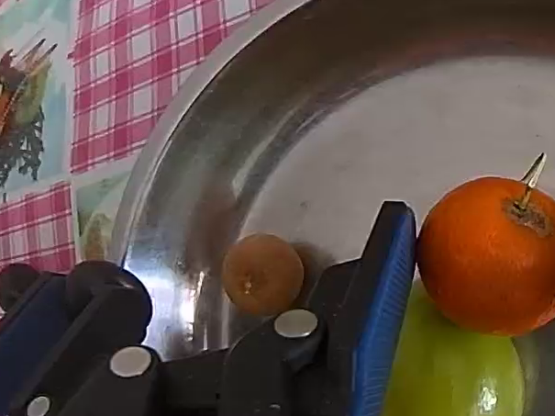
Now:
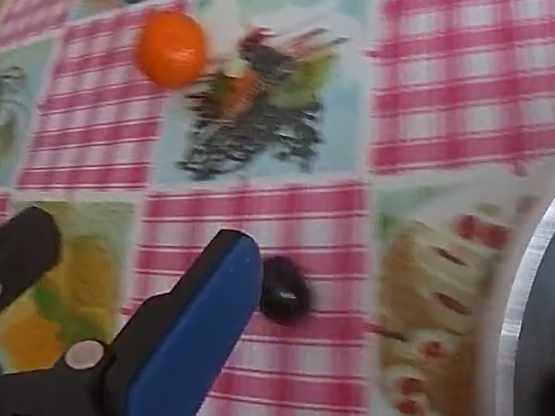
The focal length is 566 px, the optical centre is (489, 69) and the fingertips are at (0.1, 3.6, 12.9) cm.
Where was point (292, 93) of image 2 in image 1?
[26, 107]
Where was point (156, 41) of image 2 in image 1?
out of view
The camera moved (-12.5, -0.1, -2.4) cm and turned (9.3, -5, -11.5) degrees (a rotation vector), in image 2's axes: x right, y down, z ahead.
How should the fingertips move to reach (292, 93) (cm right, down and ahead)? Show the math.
Match in image 1: (26, 107)
Lens distortion: too large to triangulate
Depth: about 25.6 cm
Right of the camera: about -9.4 cm
Down from the camera: about 1.1 cm
From the fingertips = (right, down, depth) - fingertips = (-9.4, 1.1, 25.6) - (0.1, 3.6, 12.9) = (-9.5, -2.5, 12.7) cm
Would closing now pinch that exact spot? no
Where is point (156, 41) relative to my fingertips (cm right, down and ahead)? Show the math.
Match in image 1: out of view, so can't triangulate
Depth: about 24.6 cm
Right of the camera: about -16.6 cm
Down from the camera: about -1.4 cm
From the fingertips = (right, down, depth) - fingertips = (-16.6, -1.4, 24.6) - (0.1, 3.6, 12.9) = (-16.7, -5.0, 11.7) cm
Would closing now pinch that exact spot? no
